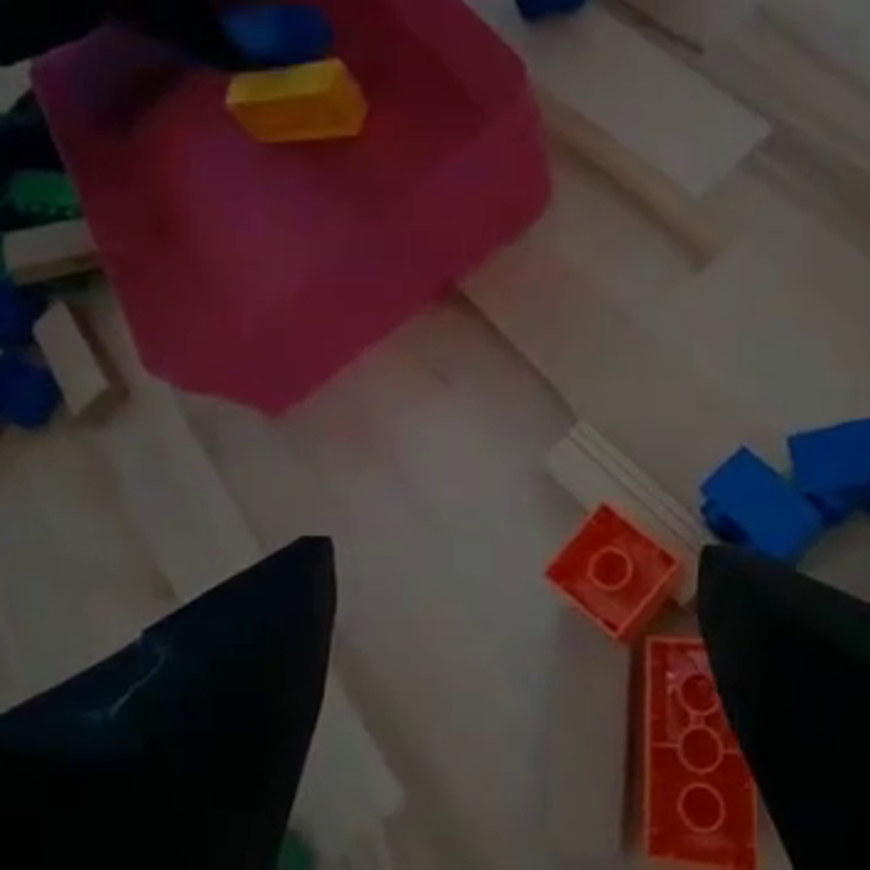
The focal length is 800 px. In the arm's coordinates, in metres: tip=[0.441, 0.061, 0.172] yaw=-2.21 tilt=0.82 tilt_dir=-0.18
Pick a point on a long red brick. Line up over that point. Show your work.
Long red brick: pixel (701, 745)
Where the gripper would land: (722, 659)
Error right in the image ≈ -0.005 m
Error up in the image ≈ -0.026 m
Image right, in the arm's axes = (cos(yaw), sin(yaw)) = (cos(-2.21), sin(-2.21)) = (-0.597, -0.803)
Image up, in the arm's axes = (-sin(yaw), cos(yaw)) = (0.803, -0.597)
Move = error right × image right + error up × image up = -0.005 × (-0.597, -0.803) + (-0.026) × (0.803, -0.597) = (-0.018, 0.020) m
Target = tip + move = (0.441, 0.061) + (-0.018, 0.020) = (0.423, 0.081) m
Length of the move = √((-0.018)² + 0.020²) = 0.027 m
Lined up to begin with (within 0.02 m)? 0.027 ≥ 0.02, so no
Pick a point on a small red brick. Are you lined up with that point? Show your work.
Small red brick: pixel (618, 578)
Where the gripper would land: (722, 659)
Error right in the image ≈ -0.023 m
Error up in the image ≈ 0.023 m
Image right, in the arm's axes = (cos(yaw), sin(yaw)) = (cos(-2.21), sin(-2.21)) = (-0.597, -0.803)
Image up, in the arm's axes = (-sin(yaw), cos(yaw)) = (0.803, -0.597)
Move = error right × image right + error up × image up = -0.023 × (-0.597, -0.803) + 0.023 × (0.803, -0.597) = (0.032, 0.005) m
Target = tip + move = (0.441, 0.061) + (0.032, 0.005) = (0.473, 0.066) m
Length of the move = √(0.032² + 0.005²) = 0.032 m
Lined up (within 0.02 m)? 0.032 ≥ 0.02, so no
